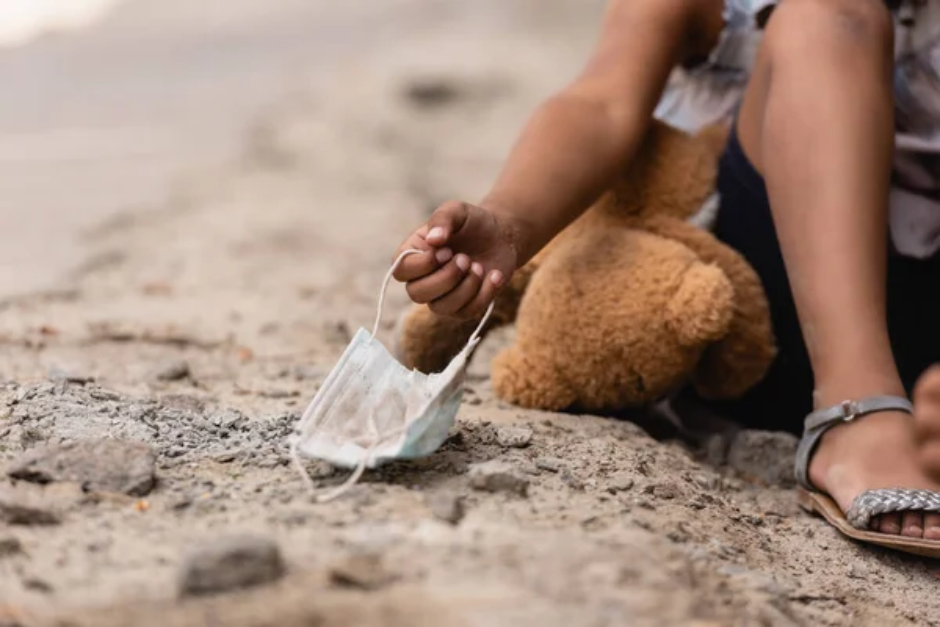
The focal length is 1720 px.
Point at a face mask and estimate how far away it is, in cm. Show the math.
Location: (379, 405)
Edges: (301, 471), (492, 308)
Apparent size = √((492 - 301)² + (471 - 308)²) = 251 px
Physical size ≈ 15.9 cm
Distance = focal length × physical size / apparent size = 1720 × 15.9 / 251 = 109.0 cm
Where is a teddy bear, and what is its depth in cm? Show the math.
Location: (622, 297)
Edges: (406, 366), (726, 246)
Apparent size = √((726 - 406)² + (366 - 246)²) = 342 px
Physical size ≈ 25.7 cm
Distance = focal length × physical size / apparent size = 1720 × 25.7 / 342 = 129.3 cm
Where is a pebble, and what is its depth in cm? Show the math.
Location: (91, 466)
Edges: (11, 464), (152, 467)
Apparent size = √((152 - 11)² + (467 - 464)²) = 141 px
Physical size ≈ 8.6 cm
Distance = focal length × physical size / apparent size = 1720 × 8.6 / 141 = 104.9 cm
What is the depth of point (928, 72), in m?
1.34
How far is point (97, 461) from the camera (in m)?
1.05
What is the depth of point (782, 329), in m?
1.36
